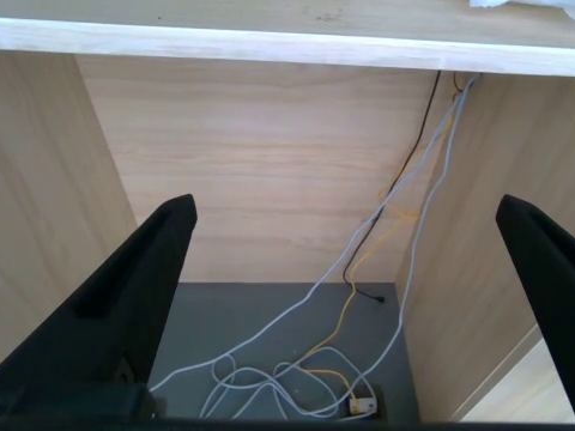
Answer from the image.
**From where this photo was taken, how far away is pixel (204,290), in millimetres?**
1174 millimetres

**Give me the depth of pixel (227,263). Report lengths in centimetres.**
113.9 centimetres

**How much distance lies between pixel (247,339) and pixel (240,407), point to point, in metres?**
0.171 metres

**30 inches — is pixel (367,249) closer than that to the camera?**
no

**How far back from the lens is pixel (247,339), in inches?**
42.3 inches

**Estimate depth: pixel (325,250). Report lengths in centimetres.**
108.2 centimetres

